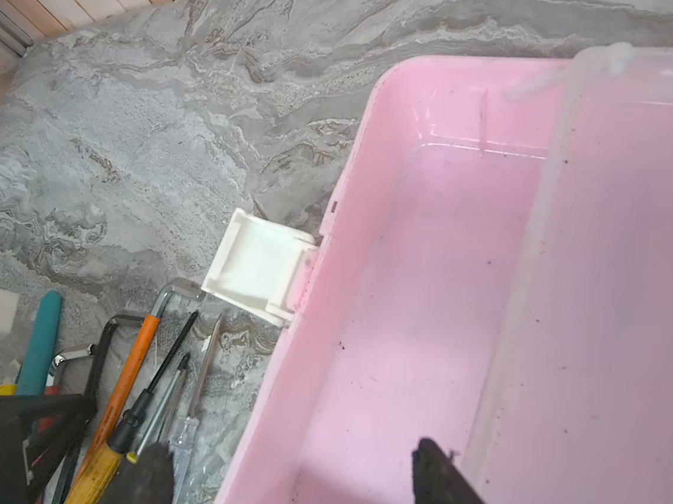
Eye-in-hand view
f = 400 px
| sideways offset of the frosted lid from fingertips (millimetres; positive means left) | -173 |
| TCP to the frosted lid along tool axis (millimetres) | 51 |
